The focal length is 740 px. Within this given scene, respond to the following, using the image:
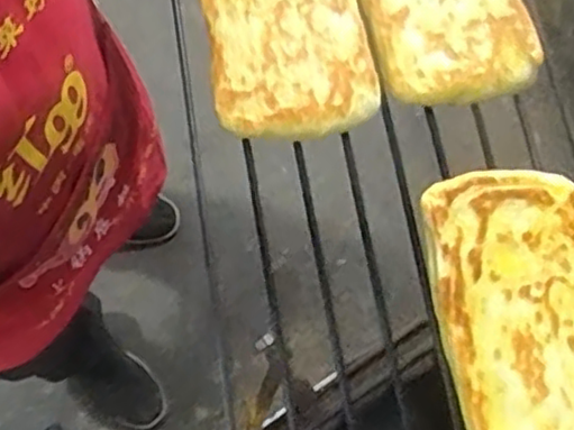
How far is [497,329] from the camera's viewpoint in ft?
1.38

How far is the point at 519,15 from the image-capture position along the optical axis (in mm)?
467

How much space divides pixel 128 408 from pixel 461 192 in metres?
0.97

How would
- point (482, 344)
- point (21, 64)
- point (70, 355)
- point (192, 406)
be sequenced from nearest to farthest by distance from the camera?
point (21, 64)
point (482, 344)
point (70, 355)
point (192, 406)

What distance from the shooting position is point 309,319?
4.414ft

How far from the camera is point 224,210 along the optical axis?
1.38 meters

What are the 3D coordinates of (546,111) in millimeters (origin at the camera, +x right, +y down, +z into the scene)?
(490, -197, 1455)

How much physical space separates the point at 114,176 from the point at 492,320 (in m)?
0.36

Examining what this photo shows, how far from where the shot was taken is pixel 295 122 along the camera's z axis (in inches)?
17.27

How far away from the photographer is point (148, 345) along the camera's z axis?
4.255 ft

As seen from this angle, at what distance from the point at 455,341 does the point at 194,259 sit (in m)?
0.92

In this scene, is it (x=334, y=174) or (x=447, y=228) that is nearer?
(x=447, y=228)

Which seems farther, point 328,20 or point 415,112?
point 415,112

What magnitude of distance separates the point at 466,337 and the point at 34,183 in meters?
0.26

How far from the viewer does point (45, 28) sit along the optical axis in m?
0.40

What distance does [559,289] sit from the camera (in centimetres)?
43.0

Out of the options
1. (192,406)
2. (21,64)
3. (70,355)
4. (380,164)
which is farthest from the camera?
(380,164)

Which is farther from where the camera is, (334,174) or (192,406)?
(334,174)

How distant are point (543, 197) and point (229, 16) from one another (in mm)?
213

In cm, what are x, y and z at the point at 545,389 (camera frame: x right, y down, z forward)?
(13.5, 9.1, 41.2)

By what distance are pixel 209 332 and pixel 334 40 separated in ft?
2.97

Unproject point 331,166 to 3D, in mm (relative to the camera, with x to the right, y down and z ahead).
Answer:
(83, -91, 1400)

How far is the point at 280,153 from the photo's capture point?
138.5 centimetres
